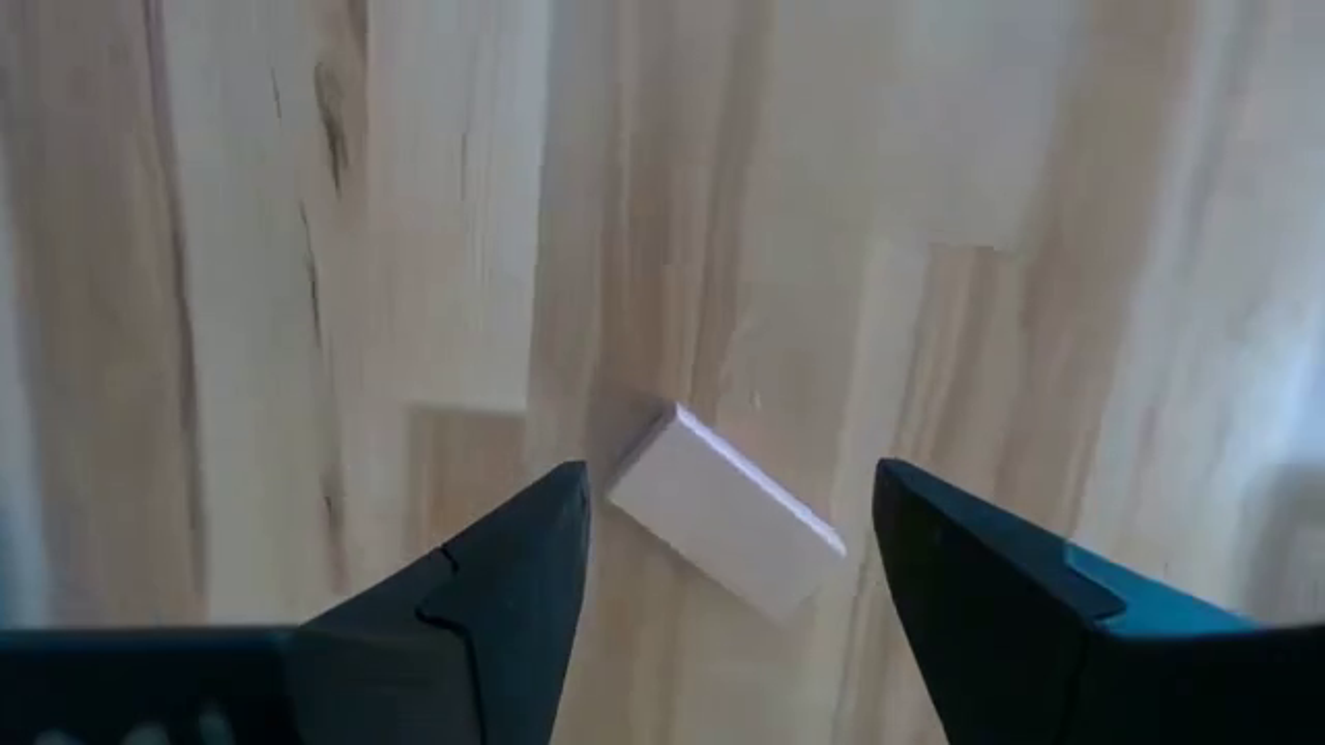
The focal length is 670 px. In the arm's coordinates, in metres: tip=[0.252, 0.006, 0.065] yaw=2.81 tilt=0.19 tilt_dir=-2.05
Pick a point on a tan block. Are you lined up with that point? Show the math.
Tan block: pixel (725, 514)
Spot straight below the gripper: (705, 392)
Offset right in the image ~ 0.005 m
Offset up in the image ~ -0.031 m
Image right, in the arm's axes = (cos(yaw), sin(yaw)) = (cos(2.81), sin(2.81)) = (-0.946, 0.326)
Image up, in the arm's axes = (-sin(yaw), cos(yaw)) = (-0.326, -0.946)
Move = offset right * image right + offset up * image up = 0.005 * (-0.946, 0.326) + (-0.031) * (-0.326, -0.946) = (0.005, 0.031) m
New position = tip + move = (0.252, 0.006) + (0.005, 0.031) = (0.257, 0.037) m
Distance to move = sqrt(0.005**2 + 0.031**2) = 0.031 m
Lined up (within 0.02 m)? 0.031 >= 0.02, so no
